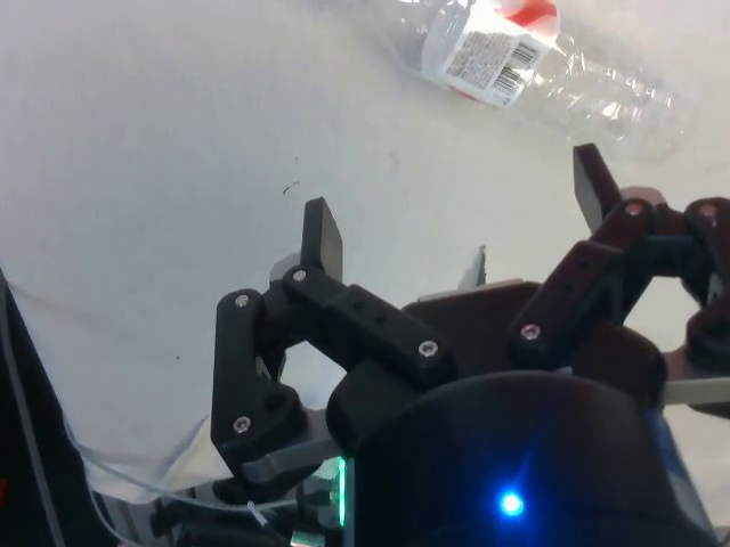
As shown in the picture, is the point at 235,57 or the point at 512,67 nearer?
the point at 512,67

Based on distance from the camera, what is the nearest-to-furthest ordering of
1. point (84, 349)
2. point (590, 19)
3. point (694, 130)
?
1. point (590, 19)
2. point (694, 130)
3. point (84, 349)

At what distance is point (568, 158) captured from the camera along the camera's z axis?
479mm

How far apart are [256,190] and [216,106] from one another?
0.225ft

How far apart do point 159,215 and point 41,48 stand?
0.135m

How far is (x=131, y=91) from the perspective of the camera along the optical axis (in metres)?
0.445

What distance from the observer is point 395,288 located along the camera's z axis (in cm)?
56.1

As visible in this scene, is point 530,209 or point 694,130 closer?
point 694,130

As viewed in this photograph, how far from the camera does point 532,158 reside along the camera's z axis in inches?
18.89

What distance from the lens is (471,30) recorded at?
1.174 ft

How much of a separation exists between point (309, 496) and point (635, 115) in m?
0.470

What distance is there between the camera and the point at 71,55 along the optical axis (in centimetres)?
42.8

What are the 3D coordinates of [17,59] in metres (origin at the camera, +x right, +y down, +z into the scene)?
(-0.214, -0.138, 0.429)

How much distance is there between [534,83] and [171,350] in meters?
0.388

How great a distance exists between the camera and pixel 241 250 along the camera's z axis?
0.534m

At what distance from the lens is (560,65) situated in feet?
1.221

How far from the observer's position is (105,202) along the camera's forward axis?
1.650 feet

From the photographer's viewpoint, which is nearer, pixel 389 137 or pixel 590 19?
pixel 590 19

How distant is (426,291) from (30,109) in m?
0.311

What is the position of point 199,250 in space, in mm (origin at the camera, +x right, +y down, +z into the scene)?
(-129, -27, 534)

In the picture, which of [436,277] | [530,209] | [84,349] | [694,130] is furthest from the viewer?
[84,349]

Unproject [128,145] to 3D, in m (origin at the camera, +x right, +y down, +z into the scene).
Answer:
(-0.161, -0.094, 0.471)

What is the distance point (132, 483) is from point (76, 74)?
455mm
